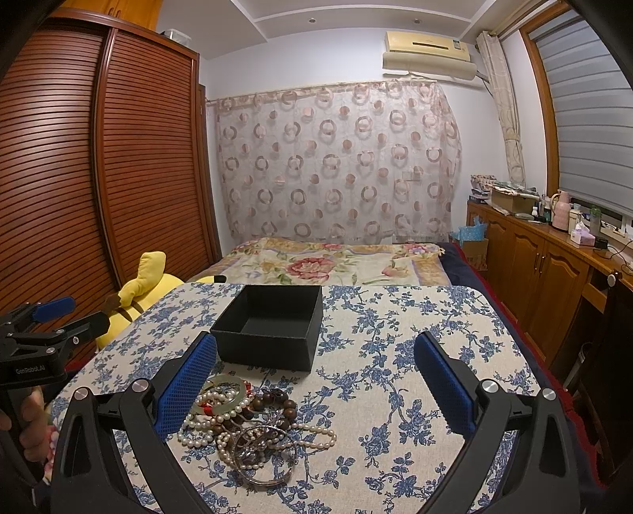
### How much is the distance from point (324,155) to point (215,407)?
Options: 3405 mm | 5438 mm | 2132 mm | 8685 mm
2132 mm

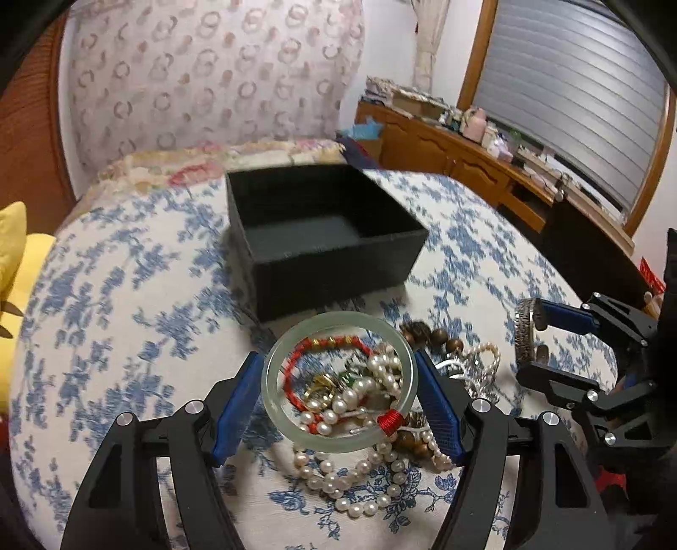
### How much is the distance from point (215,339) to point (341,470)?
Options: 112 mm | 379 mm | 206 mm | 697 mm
112 mm

